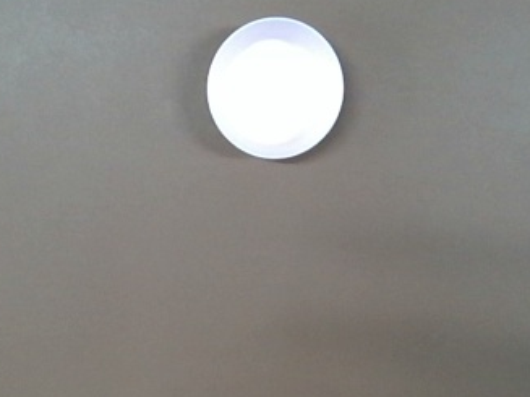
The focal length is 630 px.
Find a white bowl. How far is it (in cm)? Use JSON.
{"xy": [276, 75], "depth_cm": 58.3}
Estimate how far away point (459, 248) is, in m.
0.625
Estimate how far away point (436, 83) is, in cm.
58.8
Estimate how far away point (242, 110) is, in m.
0.590
